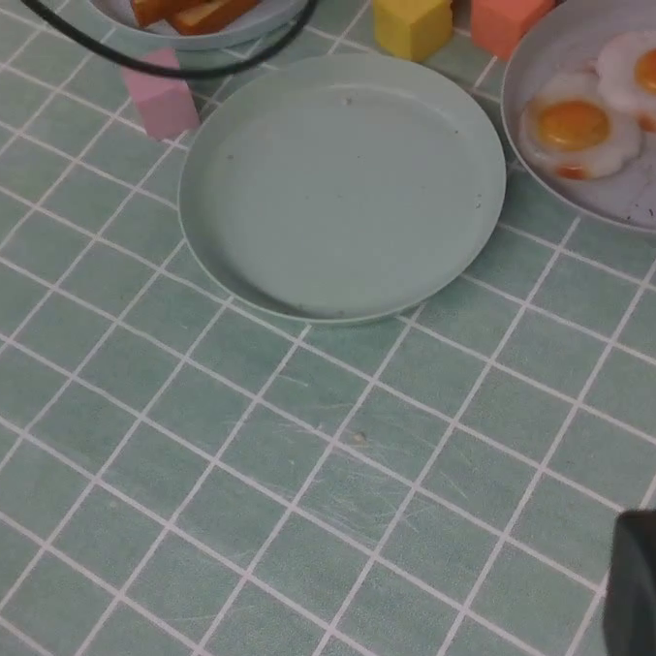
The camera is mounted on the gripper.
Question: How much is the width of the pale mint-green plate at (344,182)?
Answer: About 18.8 cm

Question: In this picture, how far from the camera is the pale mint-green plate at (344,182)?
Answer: About 52.2 cm

